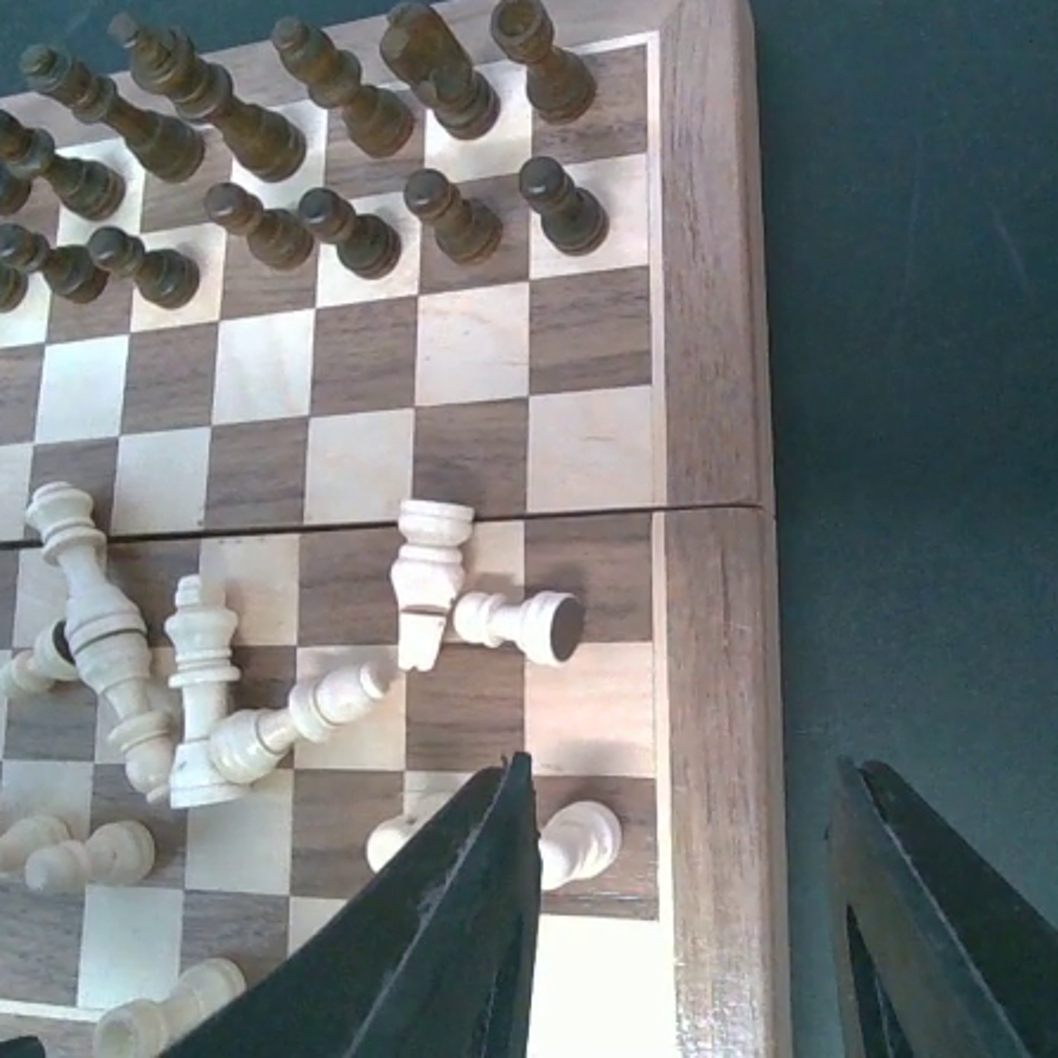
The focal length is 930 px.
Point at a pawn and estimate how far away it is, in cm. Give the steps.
Location: (366, 240)
Endpoints: (310, 189), (391, 270)
Span in the image = √((391 − 310)² + (270 − 189)²) = 115 px
Real span ≈ 2.8 cm
Distance from the camera = focal length × real span / span in the image = 930 × 2.8 / 115 = 22.6 cm
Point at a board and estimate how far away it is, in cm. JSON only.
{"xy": [245, 430], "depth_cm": 24.4}
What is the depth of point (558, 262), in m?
0.227
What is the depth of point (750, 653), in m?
0.199
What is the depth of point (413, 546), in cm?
21.0
